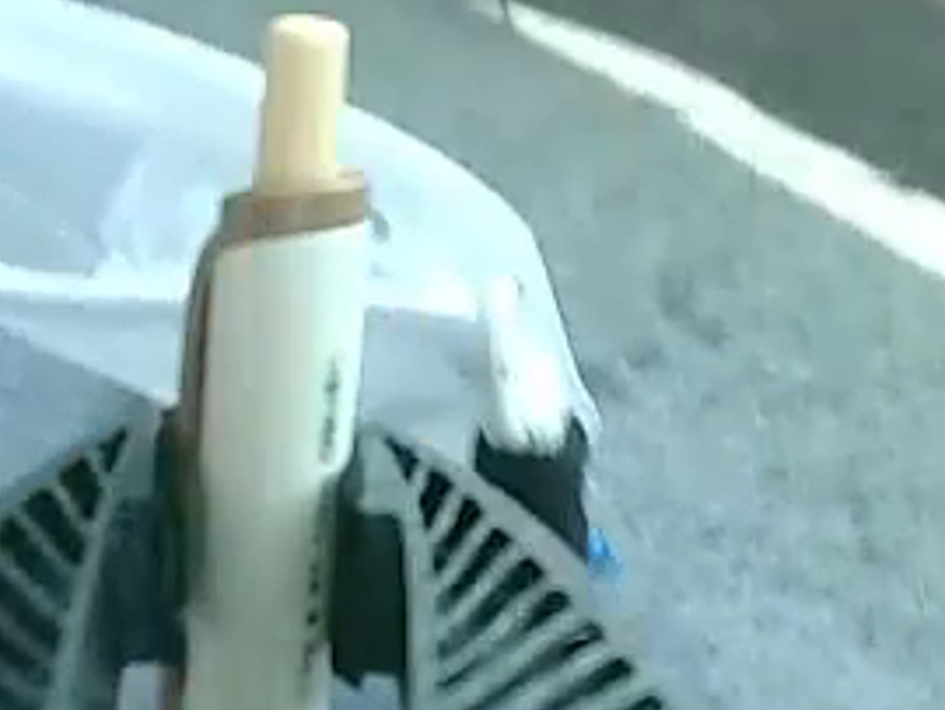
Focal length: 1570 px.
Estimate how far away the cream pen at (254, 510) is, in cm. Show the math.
True size ≈ 1.1 cm
Opposite edges: (190, 506), (329, 516)
Size in the image = √((329 - 190)² + (516 - 506)²) = 139 px
Distance = focal length × true size / size in the image = 1570 × 1.1 / 139 = 12.4 cm
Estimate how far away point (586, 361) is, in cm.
42.5
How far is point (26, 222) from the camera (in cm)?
25.6
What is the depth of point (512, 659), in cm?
9.7
